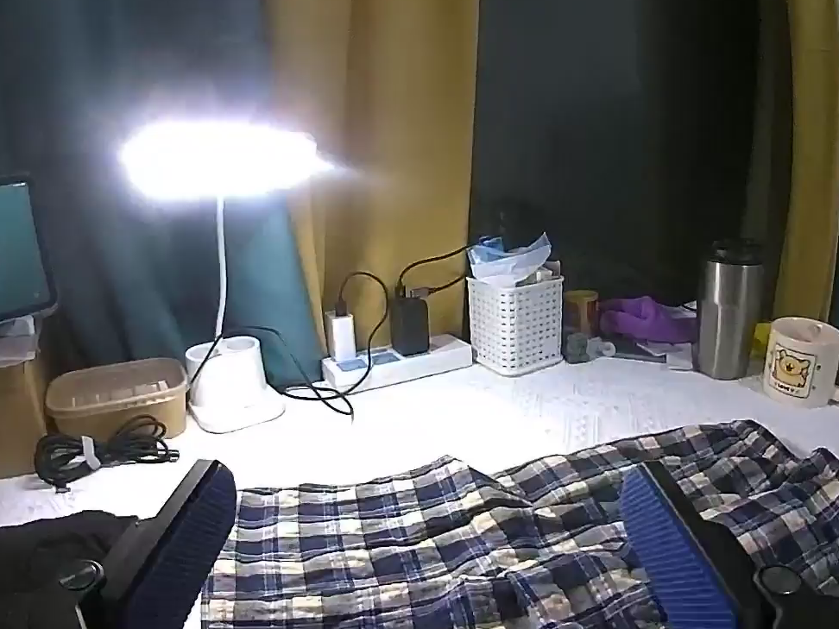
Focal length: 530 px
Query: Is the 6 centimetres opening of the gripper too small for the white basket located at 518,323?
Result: yes
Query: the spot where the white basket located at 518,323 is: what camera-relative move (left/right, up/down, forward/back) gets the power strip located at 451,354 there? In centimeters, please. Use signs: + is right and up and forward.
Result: 8.0, 4.0, -4.5
